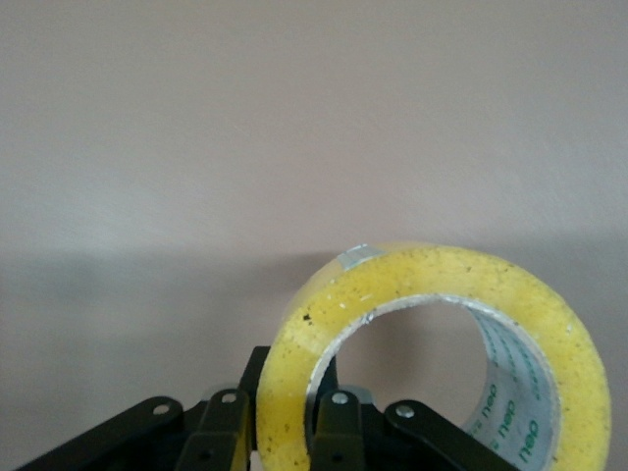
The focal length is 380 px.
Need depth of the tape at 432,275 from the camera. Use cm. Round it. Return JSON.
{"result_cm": 11}
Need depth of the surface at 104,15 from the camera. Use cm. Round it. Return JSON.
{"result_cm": 24}
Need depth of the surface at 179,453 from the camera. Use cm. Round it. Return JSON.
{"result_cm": 11}
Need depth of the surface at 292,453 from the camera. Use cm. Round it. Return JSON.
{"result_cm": 12}
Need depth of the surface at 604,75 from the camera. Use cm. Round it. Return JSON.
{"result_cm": 23}
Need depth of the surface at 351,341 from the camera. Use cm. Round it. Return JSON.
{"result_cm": 24}
